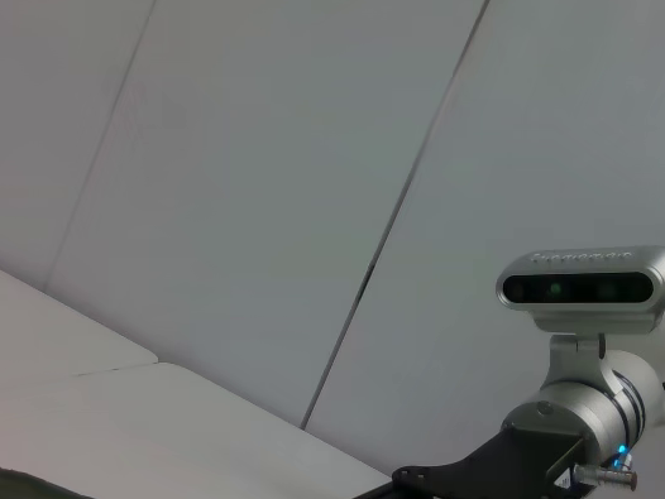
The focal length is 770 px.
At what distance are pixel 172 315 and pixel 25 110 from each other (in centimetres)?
34.5

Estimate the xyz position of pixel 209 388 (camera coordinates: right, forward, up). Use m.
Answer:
(-0.138, 0.856, -0.156)

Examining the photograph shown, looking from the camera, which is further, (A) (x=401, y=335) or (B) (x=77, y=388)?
(A) (x=401, y=335)

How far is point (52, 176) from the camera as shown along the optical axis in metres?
0.990

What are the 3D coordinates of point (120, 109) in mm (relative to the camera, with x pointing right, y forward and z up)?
(-269, 976, 178)

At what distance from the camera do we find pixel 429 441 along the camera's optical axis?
2.725ft

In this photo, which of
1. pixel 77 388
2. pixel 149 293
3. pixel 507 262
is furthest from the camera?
pixel 149 293

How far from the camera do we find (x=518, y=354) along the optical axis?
81.2 centimetres

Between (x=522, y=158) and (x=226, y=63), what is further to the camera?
(x=226, y=63)

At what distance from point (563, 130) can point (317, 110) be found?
0.272m

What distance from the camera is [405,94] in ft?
2.864

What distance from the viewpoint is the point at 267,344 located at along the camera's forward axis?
34.85 inches

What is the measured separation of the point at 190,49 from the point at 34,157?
0.819 feet

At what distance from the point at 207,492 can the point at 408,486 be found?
0.964 ft

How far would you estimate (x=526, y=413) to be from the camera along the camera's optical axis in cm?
41.6

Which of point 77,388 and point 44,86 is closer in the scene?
point 77,388

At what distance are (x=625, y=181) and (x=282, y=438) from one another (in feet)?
1.434

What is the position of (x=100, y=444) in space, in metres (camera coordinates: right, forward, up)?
(-0.183, 0.604, -0.154)

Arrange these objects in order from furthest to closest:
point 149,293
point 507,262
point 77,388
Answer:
1. point 149,293
2. point 507,262
3. point 77,388

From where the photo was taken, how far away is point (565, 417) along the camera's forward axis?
0.401 meters

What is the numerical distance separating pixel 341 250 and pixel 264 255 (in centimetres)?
9.4

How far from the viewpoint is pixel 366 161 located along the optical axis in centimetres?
87.6

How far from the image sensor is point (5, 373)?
660 mm
